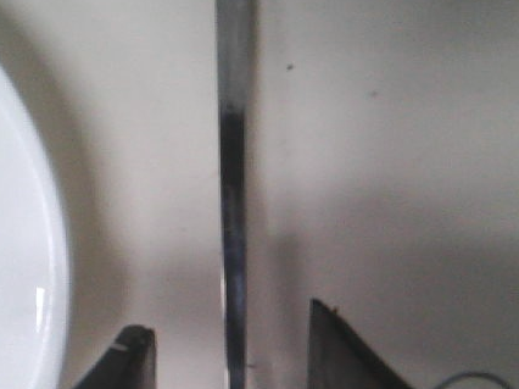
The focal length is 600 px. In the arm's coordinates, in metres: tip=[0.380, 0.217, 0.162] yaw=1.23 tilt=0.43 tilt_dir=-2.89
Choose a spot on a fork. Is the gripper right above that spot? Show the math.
Fork: pixel (230, 231)
Where the gripper would land: (276, 323)
Gap right in the image ~ -0.011 m
Gap up in the image ~ 0.025 m
Image right, in the arm's axes = (cos(yaw), sin(yaw)) = (cos(1.23), sin(1.23)) = (0.334, 0.942)
Image up, in the arm's axes = (-sin(yaw), cos(yaw)) = (-0.942, 0.334)
Move = gap right * image right + gap up * image up = -0.011 * (0.334, 0.942) + 0.025 * (-0.942, 0.334) = (-0.027, -0.002) m
Target = tip + move = (0.380, 0.217) + (-0.027, -0.002) = (0.353, 0.215) m
Distance to move = sqrt((-0.027)**2 + (-0.002)**2) = 0.027 m
Lined up (within 0.02 m)? 0.027 >= 0.02, so no
